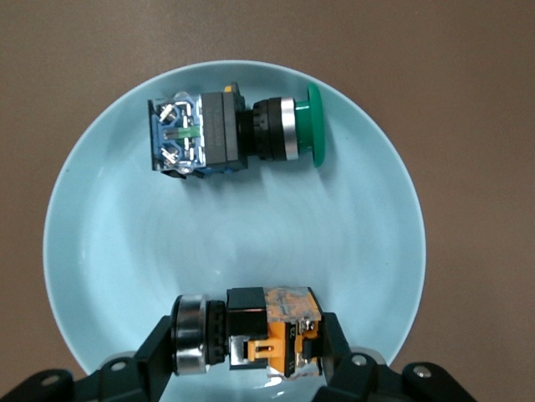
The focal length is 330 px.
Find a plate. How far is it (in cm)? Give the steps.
Position in the image: (138, 238)
Edges: (46, 220), (420, 208)
Size in pixels = √((420 − 46)² + (220 − 208)²) = 374 px
Physical size ≈ 18.0 cm
Depth = focal length × physical size / size in pixels = 330 × 18.0 / 374 = 15.9 cm
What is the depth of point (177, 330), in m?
0.13
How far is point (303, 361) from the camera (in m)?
0.14
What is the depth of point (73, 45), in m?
0.18
